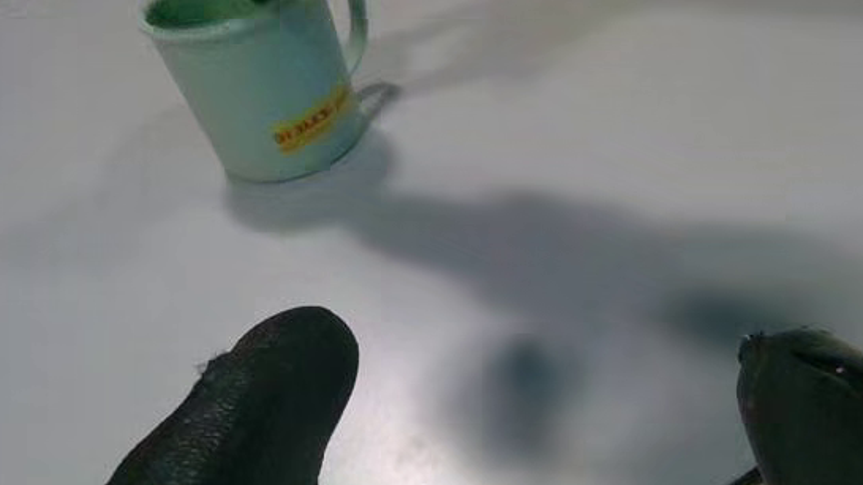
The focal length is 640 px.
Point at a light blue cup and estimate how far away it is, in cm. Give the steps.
Location: (263, 71)
Endpoints: (169, 71), (353, 71)
Size in the image = 353 - 169 = 184 px
Actual size ≈ 8.0 cm
Distance from the camera = focal length * actual size / size in the image = 640 * 8.0 / 184 = 27.8 cm
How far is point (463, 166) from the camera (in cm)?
28.8
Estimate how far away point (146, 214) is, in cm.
29.7
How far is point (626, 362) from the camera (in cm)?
21.2
